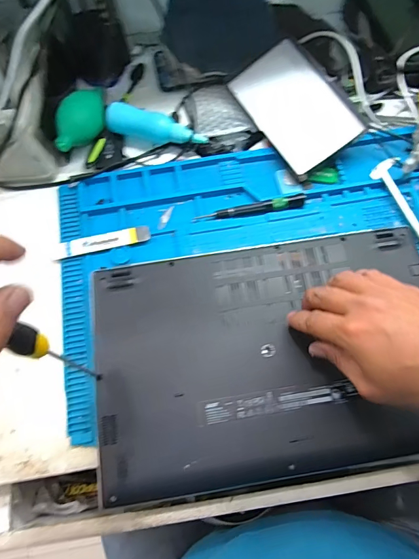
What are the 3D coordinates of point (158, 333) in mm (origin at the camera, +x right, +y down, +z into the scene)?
(-50, 56, 375)

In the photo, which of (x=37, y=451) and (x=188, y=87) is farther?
(x=188, y=87)

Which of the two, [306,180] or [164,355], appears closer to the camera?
[164,355]

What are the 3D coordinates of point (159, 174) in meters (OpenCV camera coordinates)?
(-0.060, -0.129, 0.474)

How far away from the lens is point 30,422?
0.375 m

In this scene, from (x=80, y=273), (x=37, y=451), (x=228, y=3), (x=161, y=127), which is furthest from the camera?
(x=228, y=3)

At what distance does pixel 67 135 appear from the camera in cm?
47.0

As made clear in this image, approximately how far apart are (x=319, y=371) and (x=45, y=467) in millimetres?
283

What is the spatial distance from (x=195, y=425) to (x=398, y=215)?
337 mm

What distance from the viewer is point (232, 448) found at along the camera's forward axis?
330 millimetres

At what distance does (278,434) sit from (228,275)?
0.552 feet

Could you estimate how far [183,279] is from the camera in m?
0.399

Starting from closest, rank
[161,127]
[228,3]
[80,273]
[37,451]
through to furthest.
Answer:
[37,451], [80,273], [161,127], [228,3]

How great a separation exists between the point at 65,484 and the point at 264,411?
273 mm

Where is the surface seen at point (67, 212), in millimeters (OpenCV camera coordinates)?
(-169, -79, 464)

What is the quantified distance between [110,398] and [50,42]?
457 mm

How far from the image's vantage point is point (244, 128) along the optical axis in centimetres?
48.7

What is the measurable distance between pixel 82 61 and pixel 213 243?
0.322 m

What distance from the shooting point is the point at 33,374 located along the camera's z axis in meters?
0.392

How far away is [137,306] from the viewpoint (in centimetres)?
38.8

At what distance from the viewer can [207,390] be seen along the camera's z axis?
35.1 centimetres

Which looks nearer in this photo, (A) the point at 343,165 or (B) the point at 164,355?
(B) the point at 164,355

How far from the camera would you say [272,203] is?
432mm
